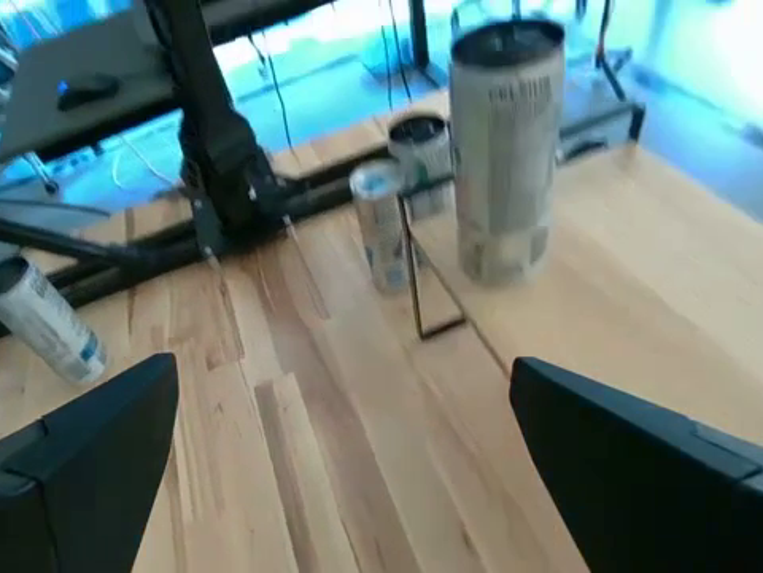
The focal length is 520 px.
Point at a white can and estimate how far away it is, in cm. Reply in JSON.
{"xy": [18, 293], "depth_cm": 47.7}
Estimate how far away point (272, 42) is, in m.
3.29
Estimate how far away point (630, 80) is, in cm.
219.8
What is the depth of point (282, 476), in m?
0.45
